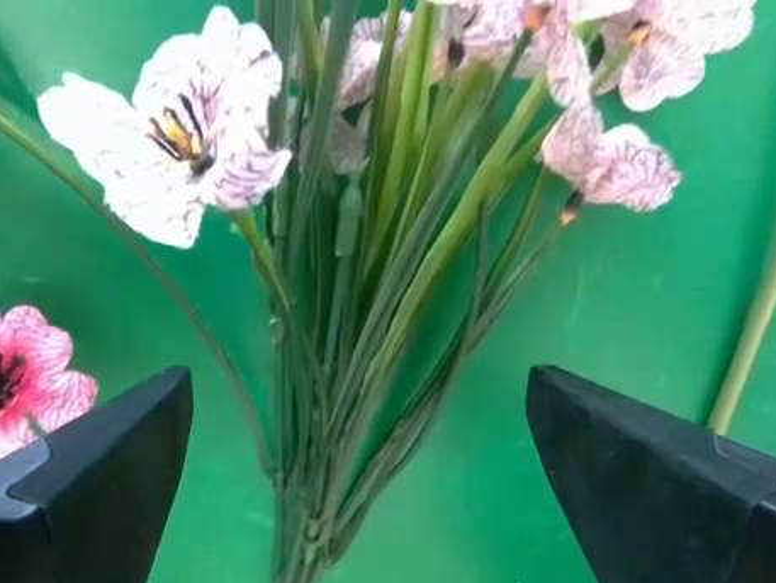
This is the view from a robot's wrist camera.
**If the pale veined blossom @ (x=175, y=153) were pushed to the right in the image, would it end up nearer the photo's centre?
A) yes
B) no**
A) yes

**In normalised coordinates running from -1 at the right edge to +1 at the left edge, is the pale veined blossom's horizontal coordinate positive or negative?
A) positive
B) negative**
A) positive

